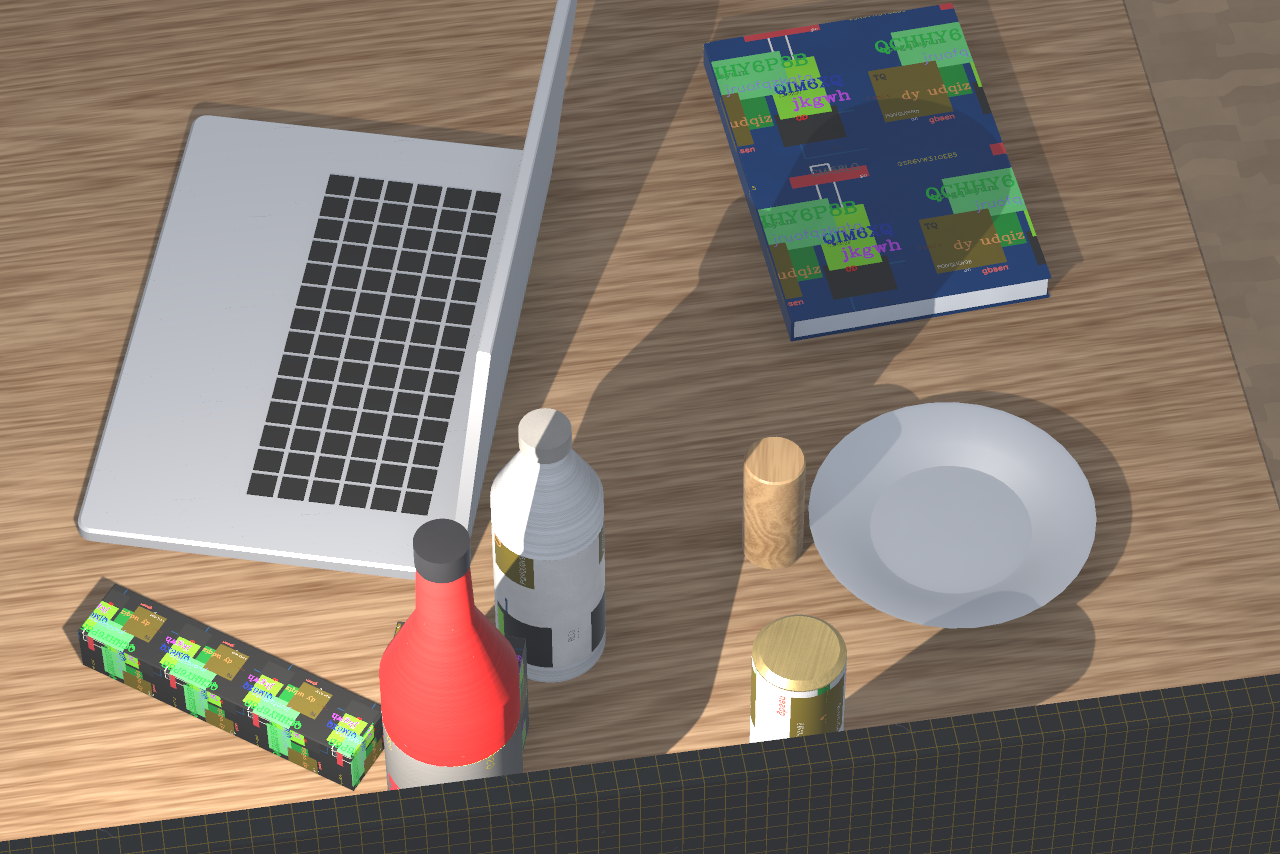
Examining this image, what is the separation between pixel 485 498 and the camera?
290.1 centimetres

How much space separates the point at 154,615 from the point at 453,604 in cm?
33.9

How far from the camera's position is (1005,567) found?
9.388 feet

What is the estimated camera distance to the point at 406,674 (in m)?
2.560

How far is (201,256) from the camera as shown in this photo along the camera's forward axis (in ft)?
9.874

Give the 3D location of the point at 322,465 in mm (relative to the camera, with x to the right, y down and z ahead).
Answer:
(-193, 23, 2901)

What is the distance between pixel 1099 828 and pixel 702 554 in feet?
1.762

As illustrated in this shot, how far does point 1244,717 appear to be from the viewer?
2332 millimetres

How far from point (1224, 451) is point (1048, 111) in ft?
0.980

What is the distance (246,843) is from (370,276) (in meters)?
0.774

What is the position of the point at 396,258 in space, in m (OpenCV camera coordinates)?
(-0.153, -0.106, 3.008)

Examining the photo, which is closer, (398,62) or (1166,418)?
(1166,418)

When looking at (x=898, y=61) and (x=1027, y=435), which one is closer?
(x=1027, y=435)

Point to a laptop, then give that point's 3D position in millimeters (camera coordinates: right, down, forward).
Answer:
(323, 340), at (-196, -54, 2964)

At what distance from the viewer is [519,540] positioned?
2.714 m

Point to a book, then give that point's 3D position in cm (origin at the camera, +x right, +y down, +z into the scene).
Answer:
[874,172], at (14.9, -16.2, 304.3)

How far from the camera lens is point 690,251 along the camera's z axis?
3.027 metres

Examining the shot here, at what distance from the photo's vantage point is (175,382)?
2.944 meters

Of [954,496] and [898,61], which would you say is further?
[898,61]
